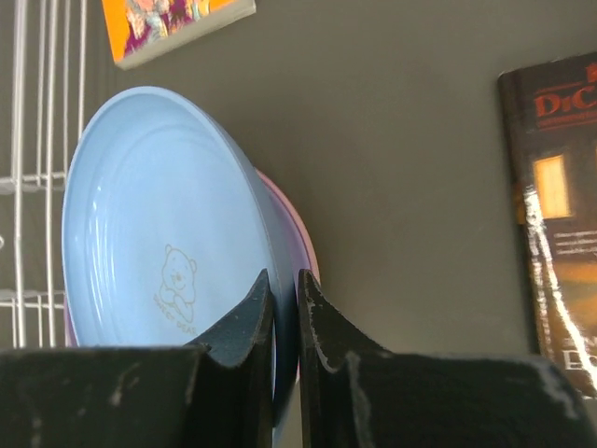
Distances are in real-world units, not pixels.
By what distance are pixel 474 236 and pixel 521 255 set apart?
3.0 cm

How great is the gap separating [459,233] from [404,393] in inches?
9.03

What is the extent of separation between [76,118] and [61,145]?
29 mm

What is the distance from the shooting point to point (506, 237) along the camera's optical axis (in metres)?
0.232

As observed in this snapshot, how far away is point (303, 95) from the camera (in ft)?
0.892

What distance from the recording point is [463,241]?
23.9cm

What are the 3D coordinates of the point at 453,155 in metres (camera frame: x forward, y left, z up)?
(0.242, -0.103, 0.048)

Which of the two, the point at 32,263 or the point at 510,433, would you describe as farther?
the point at 32,263

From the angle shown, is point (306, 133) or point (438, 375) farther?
point (306, 133)

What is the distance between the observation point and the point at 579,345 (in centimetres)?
20.9

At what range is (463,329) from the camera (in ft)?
0.779

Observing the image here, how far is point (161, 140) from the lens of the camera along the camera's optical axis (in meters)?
0.190

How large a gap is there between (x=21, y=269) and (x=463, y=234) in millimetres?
380

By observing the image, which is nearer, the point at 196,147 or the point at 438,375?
the point at 438,375

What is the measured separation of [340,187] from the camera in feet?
0.860

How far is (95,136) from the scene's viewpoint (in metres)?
0.199

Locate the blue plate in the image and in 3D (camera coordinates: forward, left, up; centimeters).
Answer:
(159, 234), at (20.6, 7.8, -0.4)

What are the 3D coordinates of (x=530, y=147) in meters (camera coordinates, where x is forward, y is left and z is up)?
(0.219, -0.140, 0.048)
